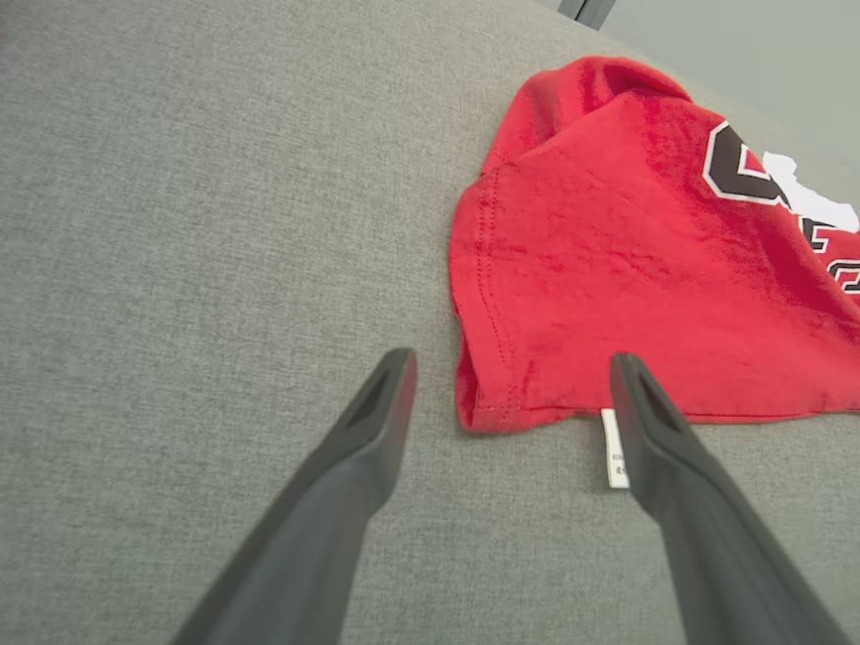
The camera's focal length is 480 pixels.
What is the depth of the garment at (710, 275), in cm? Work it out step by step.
Physical size ≈ 15.9 cm
Endpoints: (706, 422), (716, 114)
Size in pixels = √((716 − 706)² + (422 − 114)²) = 308 px
Depth = focal length × physical size ÷ size in pixels = 480 × 15.9 ÷ 308 = 24.8 cm
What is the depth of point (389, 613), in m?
0.155
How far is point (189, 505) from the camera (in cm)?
14.1
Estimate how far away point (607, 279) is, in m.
0.232
